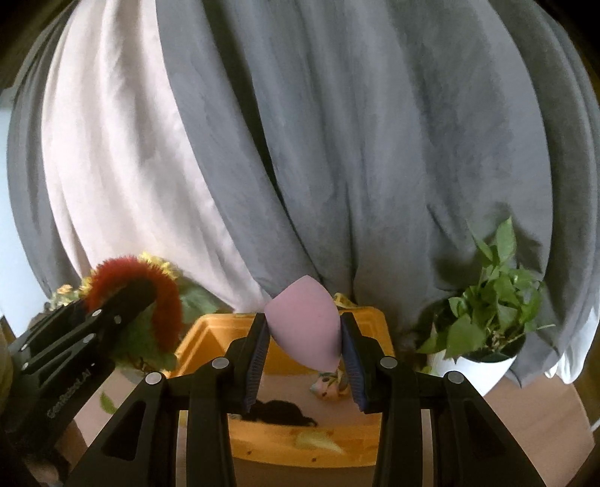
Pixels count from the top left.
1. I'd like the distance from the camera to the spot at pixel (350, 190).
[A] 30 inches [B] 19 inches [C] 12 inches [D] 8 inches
[C]
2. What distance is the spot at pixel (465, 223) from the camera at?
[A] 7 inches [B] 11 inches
[B]
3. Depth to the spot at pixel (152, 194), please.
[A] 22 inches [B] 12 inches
[B]
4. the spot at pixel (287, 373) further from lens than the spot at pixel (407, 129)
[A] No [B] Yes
[B]
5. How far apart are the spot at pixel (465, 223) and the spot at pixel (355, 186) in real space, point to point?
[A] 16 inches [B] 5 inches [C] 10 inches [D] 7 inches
[D]
